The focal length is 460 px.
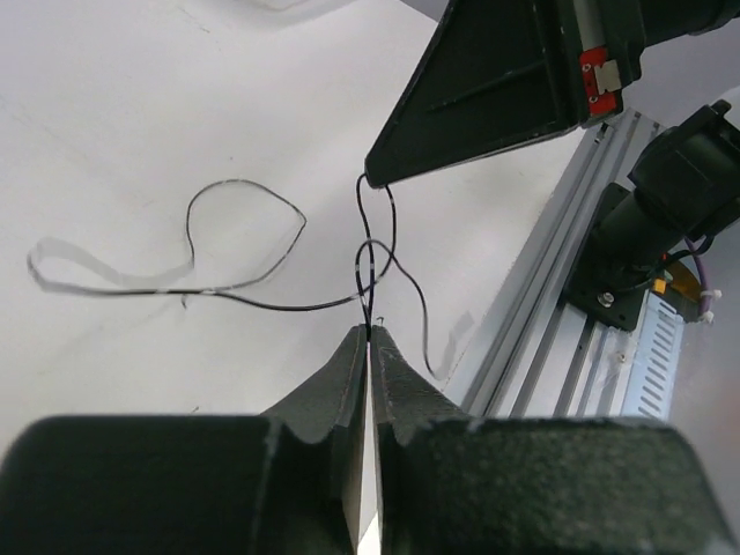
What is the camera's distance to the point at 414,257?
0.390 m

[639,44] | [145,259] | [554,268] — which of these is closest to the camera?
[639,44]

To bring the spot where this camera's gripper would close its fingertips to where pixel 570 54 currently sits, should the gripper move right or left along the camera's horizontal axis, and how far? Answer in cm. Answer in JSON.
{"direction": "right", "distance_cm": 6.6}

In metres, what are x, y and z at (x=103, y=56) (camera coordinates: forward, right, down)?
(0.430, -0.258, -0.219)

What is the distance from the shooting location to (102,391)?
268 millimetres

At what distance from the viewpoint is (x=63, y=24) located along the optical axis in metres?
0.440

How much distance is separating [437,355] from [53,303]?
263 mm

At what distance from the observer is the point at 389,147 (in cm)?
19.0

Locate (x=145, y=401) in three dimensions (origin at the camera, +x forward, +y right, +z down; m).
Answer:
(0.271, -0.137, 0.070)

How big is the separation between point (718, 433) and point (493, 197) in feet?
0.932

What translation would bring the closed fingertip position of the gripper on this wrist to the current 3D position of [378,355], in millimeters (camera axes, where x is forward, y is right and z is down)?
(-36, 3, 1)

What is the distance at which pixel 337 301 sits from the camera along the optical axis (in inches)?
13.57

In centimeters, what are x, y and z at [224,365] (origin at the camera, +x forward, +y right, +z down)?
(29.6, -9.6, 5.3)

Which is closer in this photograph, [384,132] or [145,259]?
[384,132]

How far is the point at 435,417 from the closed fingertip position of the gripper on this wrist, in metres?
0.074

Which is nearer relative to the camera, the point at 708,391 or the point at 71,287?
the point at 71,287

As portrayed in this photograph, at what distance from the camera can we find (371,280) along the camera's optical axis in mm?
365

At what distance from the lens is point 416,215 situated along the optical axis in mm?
418

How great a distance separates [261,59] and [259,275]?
0.284 metres

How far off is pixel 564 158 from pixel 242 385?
17.80 inches

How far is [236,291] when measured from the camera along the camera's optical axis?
1.072 ft

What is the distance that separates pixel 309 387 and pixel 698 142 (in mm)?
383

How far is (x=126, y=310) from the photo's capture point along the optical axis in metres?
0.298

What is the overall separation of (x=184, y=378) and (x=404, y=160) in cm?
19.7

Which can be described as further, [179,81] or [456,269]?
[179,81]

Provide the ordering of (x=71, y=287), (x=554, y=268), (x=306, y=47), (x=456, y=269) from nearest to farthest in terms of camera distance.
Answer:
(x=71, y=287), (x=456, y=269), (x=554, y=268), (x=306, y=47)

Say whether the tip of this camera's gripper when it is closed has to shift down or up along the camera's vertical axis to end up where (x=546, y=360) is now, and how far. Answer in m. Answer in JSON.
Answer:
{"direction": "down", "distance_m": 0.044}
